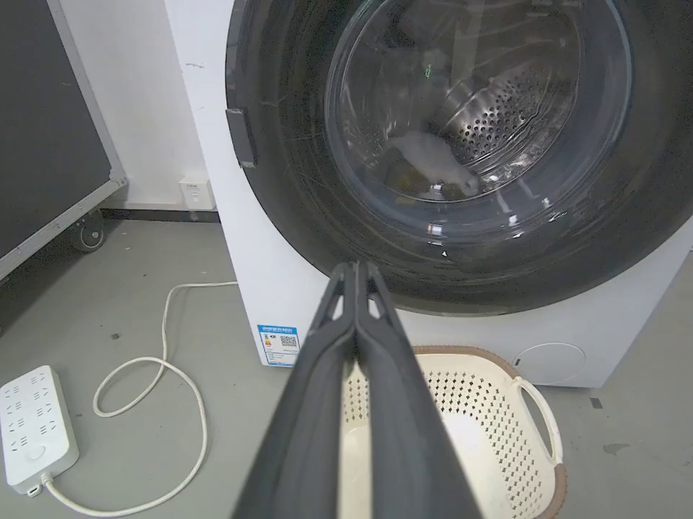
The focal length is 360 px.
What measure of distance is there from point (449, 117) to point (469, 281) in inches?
7.77

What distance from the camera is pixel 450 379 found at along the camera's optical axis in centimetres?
55.2

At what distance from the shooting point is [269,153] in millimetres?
380

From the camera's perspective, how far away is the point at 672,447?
52.2 cm

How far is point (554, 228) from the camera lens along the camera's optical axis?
38.8 cm

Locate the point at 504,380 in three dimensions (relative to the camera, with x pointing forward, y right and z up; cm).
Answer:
(49.6, 22.6, -17.5)

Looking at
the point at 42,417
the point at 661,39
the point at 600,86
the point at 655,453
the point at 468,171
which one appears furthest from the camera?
the point at 42,417

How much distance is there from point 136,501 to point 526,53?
77.9 centimetres

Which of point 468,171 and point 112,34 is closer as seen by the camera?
point 468,171

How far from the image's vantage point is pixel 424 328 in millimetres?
548

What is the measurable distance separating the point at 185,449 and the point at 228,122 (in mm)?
521

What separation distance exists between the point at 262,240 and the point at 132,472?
430 mm

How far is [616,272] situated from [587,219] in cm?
7.6

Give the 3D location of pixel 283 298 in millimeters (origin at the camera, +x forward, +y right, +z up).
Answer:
(549, -97, -60)

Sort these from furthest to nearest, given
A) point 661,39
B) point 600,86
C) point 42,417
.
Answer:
point 42,417
point 600,86
point 661,39

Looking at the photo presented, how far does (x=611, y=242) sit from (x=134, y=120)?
45.68 inches

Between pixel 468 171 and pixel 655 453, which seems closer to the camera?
pixel 468 171

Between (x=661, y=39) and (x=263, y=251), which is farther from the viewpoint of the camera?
(x=263, y=251)

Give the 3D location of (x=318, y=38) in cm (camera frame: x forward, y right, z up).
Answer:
(33.0, -2.7, 21.2)

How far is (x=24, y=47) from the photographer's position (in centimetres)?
76.2

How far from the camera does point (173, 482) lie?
543mm

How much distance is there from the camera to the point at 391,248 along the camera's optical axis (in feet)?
1.44

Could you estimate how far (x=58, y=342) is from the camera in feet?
2.60
